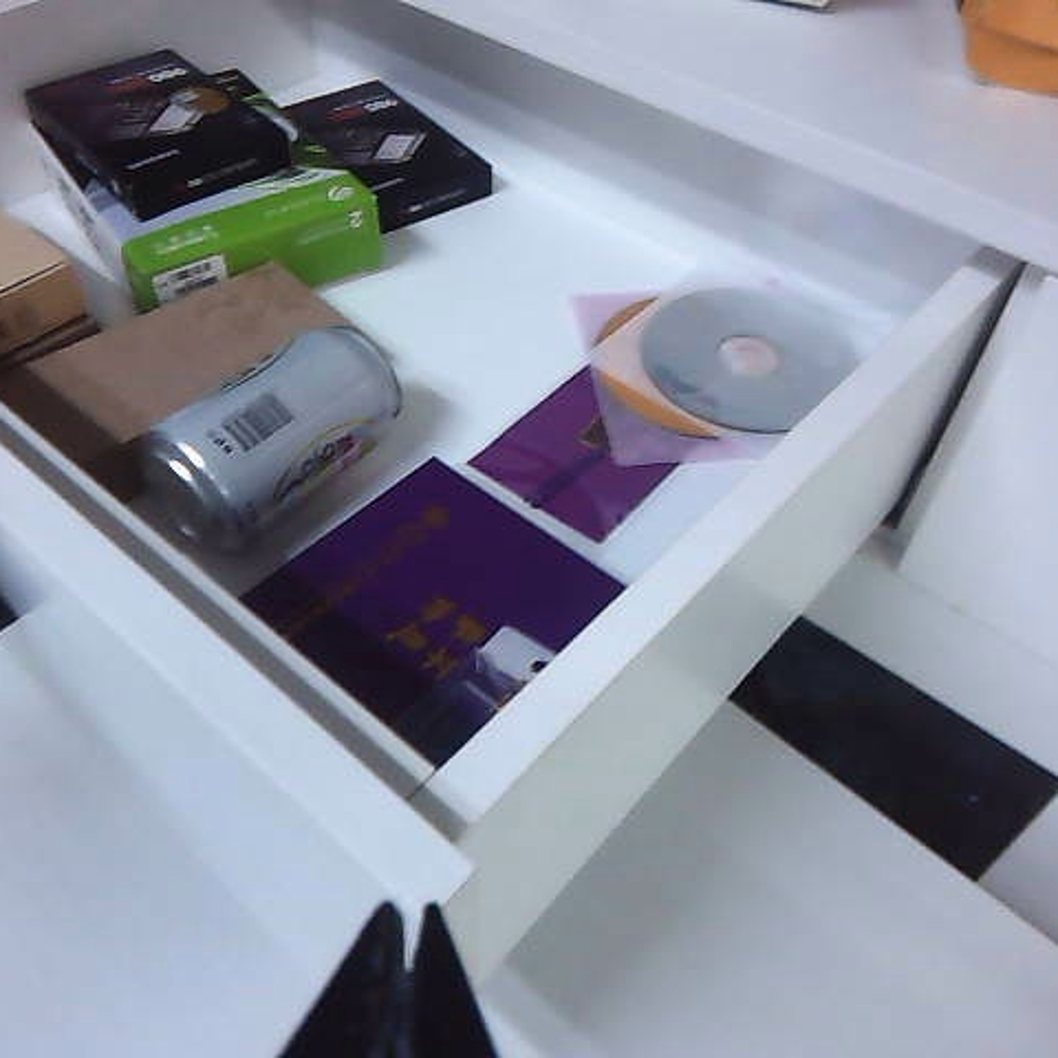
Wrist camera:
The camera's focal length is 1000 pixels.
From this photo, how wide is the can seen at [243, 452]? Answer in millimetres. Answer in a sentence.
A grasp on the can seen at [243, 452] requires a jaw opening of about 59 millimetres.
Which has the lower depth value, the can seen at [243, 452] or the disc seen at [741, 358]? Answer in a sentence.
Comparing the can seen at [243, 452] and the disc seen at [741, 358], the smaller distance from the camera belongs to the can.
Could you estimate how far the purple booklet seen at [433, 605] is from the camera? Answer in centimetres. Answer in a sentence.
Along the camera's viewing axis, the purple booklet seen at [433, 605] is 43.2 centimetres out.
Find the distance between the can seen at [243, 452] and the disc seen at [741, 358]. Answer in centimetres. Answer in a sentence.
As the crow flies, the can seen at [243, 452] to the disc seen at [741, 358] is 26.7 centimetres.
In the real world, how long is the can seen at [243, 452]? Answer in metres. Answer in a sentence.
The maximum extent of the can seen at [243, 452] is roughly 0.127 metres.
